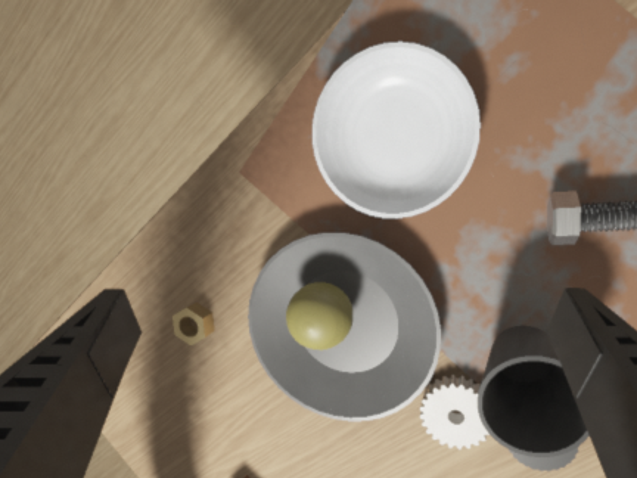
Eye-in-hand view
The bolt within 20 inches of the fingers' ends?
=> yes
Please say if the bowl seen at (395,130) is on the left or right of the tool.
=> right
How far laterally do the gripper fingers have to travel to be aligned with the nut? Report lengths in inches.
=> 5.7 inches to the left
